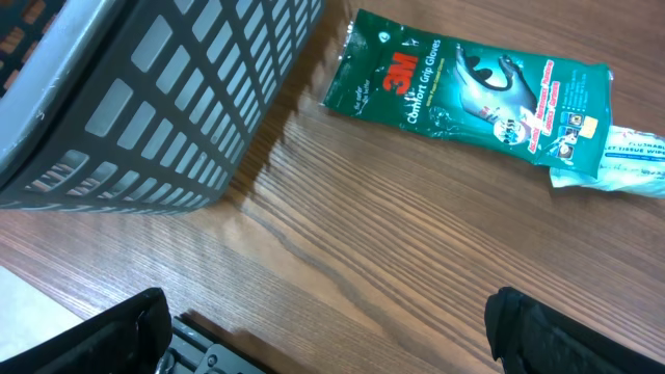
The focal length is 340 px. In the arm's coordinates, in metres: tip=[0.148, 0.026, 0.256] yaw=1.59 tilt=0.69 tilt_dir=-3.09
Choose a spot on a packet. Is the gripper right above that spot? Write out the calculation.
Packet: pixel (517, 103)
Spot straight below the gripper: (338, 279)
Error right in the image: about 0.198 m
Error up in the image: about 0.190 m
Image right, in the arm's axes = (cos(yaw), sin(yaw)) = (cos(1.59), sin(1.59)) = (-0.019, 1.000)
Image up, in the arm's axes = (-sin(yaw), cos(yaw)) = (-1.000, -0.019)
Move = error right * image right + error up * image up = 0.198 * (-0.019, 1.000) + 0.190 * (-1.000, -0.019) = (-0.194, 0.194) m
Goal = tip + move = (0.148, 0.026) + (-0.194, 0.194) = (-0.046, 0.220) m
Length of the move = sqrt((-0.194)^2 + 0.194^2) = 0.274 m
Lined up (within 0.02 m)? 0.274 >= 0.02, so no
